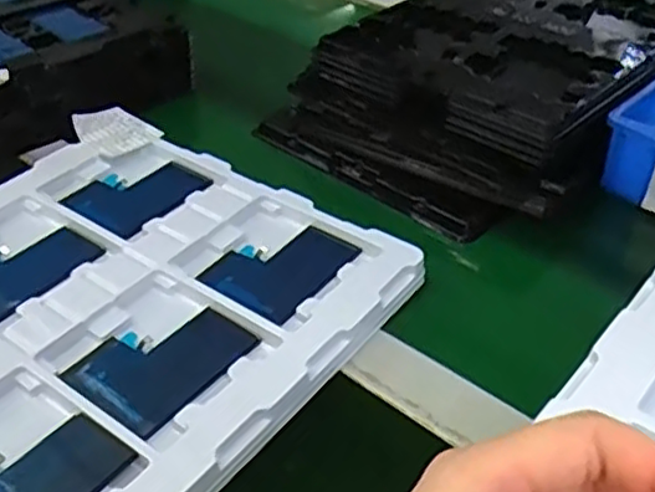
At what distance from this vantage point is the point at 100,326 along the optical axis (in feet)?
1.449

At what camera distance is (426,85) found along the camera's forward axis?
1.919 ft

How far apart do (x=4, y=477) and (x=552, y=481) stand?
272 mm

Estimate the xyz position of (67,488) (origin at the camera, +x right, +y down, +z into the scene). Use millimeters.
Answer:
(-122, 114, 351)

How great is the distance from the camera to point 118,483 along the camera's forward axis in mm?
355

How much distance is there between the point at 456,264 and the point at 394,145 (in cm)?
10.5

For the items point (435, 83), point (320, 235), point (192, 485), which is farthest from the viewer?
point (435, 83)

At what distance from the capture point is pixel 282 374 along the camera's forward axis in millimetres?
406

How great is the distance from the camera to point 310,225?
1.723 feet

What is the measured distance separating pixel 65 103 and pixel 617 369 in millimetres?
492

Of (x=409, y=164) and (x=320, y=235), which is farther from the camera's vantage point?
(x=409, y=164)

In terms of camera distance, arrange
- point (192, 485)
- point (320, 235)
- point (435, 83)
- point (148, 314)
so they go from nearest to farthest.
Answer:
point (192, 485) → point (148, 314) → point (320, 235) → point (435, 83)

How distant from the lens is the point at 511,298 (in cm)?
59.4

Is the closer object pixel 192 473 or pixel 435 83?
pixel 192 473

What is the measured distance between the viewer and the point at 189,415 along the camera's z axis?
39.3cm

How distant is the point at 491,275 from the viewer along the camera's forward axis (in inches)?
23.10

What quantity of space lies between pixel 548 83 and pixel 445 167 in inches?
4.97

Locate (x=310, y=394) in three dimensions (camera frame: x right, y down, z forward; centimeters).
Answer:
(-1.0, 8.1, 41.6)

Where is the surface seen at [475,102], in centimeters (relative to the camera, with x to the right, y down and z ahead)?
(10.7, -10.4, 55.9)

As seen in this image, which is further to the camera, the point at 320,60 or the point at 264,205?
the point at 320,60

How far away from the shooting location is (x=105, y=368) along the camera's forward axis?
420 mm

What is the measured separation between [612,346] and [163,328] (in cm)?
24.5

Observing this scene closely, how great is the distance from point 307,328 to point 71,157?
0.854 feet
